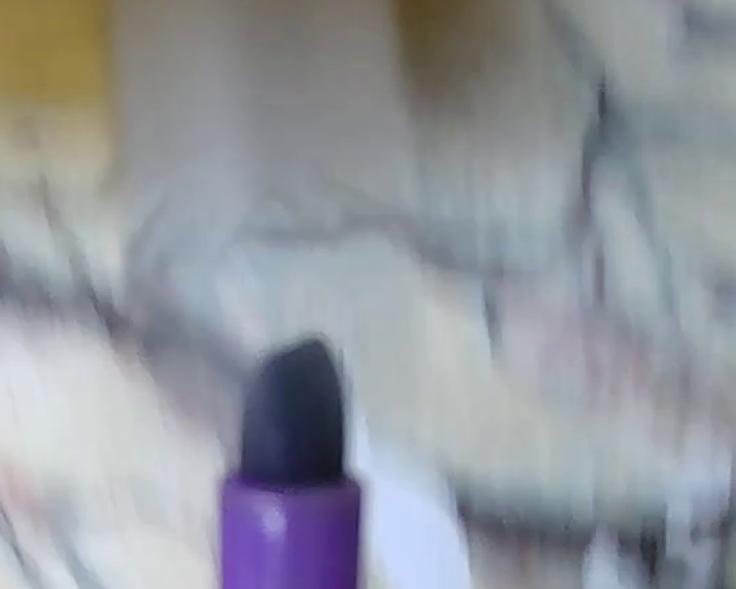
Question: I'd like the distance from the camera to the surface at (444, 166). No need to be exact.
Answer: It's about 23 centimeters away.

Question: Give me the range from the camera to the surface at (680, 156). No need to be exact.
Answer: Approximately 22 centimeters.

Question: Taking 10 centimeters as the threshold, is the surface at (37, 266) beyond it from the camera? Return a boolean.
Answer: true

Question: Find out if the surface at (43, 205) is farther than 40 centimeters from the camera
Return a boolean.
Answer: false

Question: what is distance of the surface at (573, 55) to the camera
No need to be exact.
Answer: It's about 23 centimeters away.

